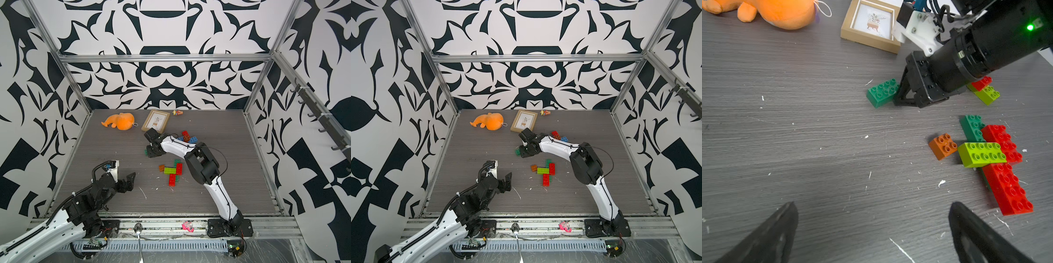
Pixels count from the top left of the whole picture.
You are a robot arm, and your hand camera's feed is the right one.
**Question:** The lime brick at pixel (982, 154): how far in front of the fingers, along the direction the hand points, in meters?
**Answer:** Around 0.131 meters.

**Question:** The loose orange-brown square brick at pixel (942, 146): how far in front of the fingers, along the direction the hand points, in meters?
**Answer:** Around 0.151 meters.

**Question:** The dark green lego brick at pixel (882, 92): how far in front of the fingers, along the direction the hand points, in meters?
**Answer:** Around 0.221 meters.

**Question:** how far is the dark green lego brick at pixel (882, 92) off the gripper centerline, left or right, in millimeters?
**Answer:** Right by 23 millimeters.

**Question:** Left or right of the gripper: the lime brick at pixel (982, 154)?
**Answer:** Right.

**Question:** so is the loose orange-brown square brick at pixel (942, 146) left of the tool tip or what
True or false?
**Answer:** False.

